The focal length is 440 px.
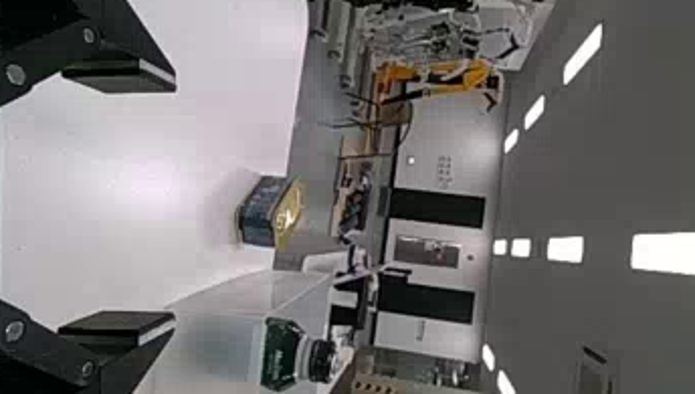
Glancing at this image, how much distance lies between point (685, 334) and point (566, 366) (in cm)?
227.8

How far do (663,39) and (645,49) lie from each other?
12.26 inches

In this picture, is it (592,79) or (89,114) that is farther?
(592,79)

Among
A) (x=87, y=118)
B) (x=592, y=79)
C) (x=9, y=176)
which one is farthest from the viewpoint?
(x=592, y=79)

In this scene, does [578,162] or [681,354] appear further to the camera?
[578,162]

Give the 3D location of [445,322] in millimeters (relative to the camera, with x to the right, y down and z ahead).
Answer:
(2125, 2715, 9339)

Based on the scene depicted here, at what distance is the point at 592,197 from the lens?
460.0cm

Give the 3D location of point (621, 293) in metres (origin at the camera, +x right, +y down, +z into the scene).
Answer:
(2.347, 0.833, 3.614)

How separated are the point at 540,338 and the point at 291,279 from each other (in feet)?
20.231

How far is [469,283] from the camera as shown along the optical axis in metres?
8.954

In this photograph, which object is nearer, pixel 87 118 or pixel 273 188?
pixel 87 118

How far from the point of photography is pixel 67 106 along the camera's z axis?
0.836 feet

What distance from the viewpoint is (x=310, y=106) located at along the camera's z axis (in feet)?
12.830

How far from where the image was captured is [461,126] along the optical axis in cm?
882.5

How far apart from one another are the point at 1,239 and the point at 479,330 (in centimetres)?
986.5

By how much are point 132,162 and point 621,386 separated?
4.147m

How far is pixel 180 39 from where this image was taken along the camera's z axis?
1.178ft

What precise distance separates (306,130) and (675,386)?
3296 mm

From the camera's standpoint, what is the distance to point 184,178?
0.383 m

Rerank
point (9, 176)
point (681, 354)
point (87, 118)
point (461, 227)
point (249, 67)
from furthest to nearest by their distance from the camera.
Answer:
point (461, 227) → point (681, 354) → point (249, 67) → point (87, 118) → point (9, 176)

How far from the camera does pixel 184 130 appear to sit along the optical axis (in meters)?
0.375

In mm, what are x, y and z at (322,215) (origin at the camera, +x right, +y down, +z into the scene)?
(-261, 193, 4637)

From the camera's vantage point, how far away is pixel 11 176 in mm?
226
